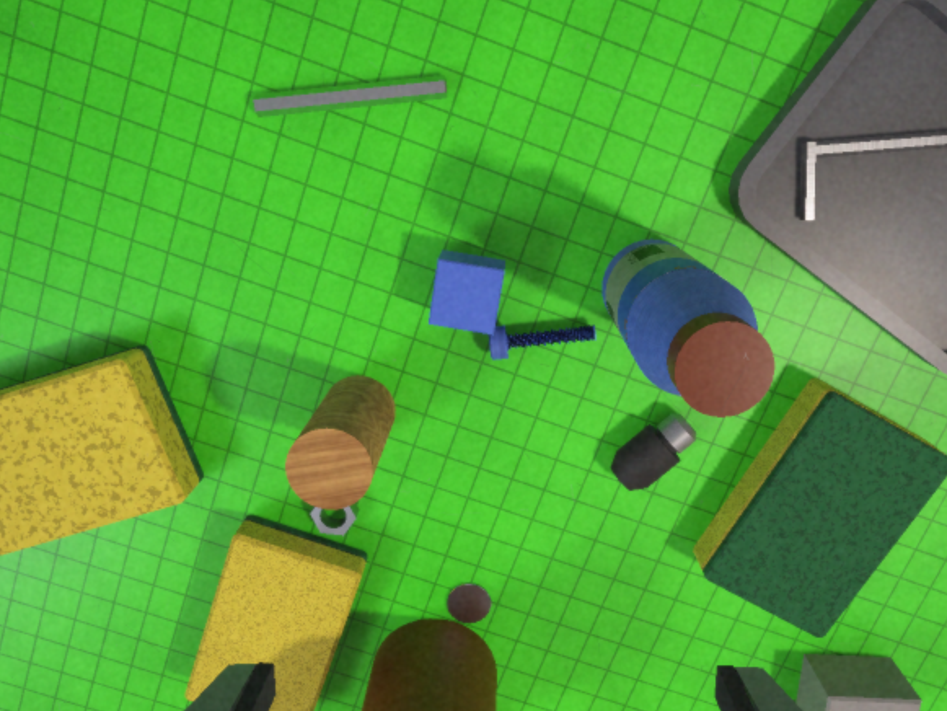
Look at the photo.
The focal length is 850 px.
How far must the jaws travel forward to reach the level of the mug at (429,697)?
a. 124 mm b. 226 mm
b. 226 mm
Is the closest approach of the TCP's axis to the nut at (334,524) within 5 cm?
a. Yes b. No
b. No
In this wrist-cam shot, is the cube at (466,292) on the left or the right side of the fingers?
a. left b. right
a. left
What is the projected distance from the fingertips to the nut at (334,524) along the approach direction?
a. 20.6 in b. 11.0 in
b. 11.0 in
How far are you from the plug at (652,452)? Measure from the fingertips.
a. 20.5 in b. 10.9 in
b. 10.9 in
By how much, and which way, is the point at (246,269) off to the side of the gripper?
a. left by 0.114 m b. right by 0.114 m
a. left by 0.114 m
